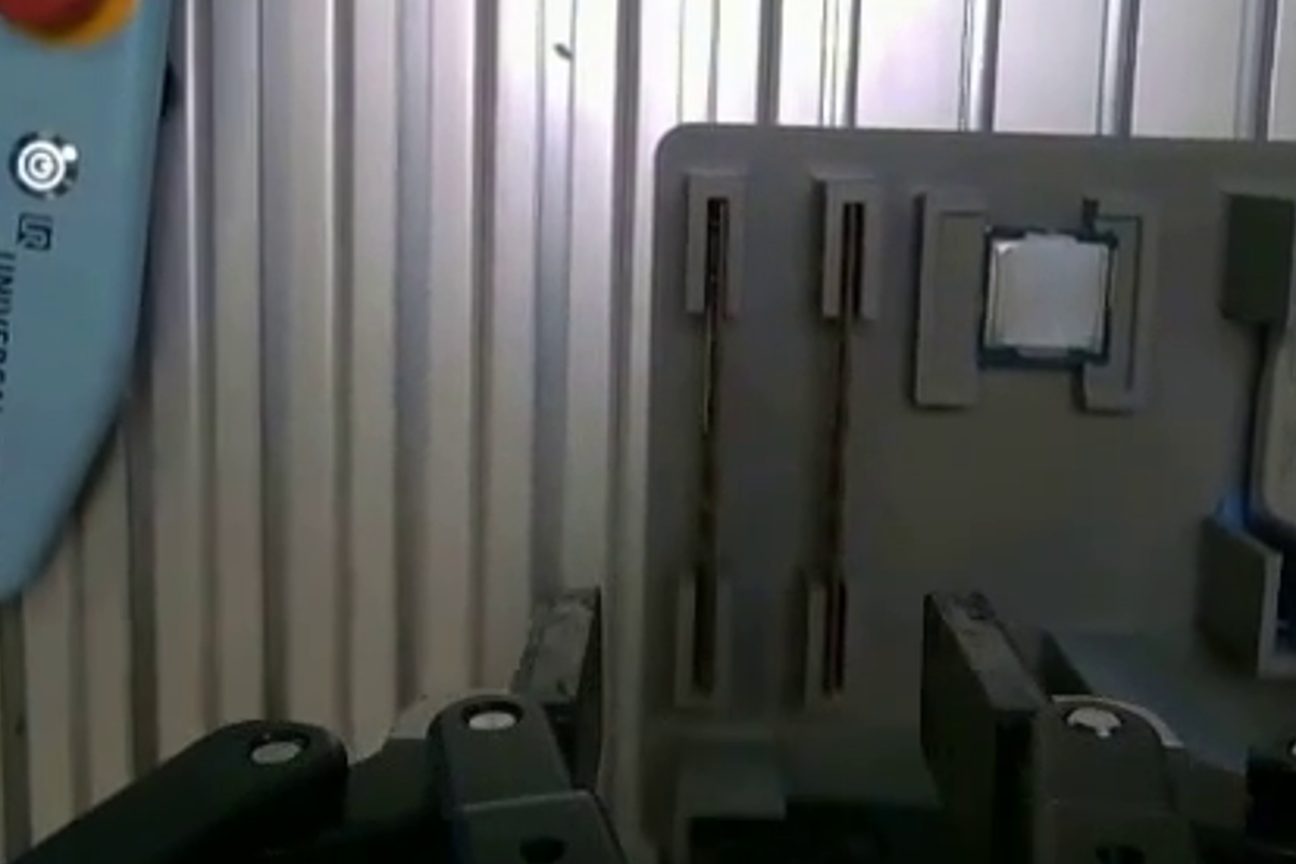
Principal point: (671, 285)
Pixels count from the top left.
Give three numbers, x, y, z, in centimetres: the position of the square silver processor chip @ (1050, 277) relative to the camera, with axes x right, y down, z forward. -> [10.2, -0.2, 33.5]
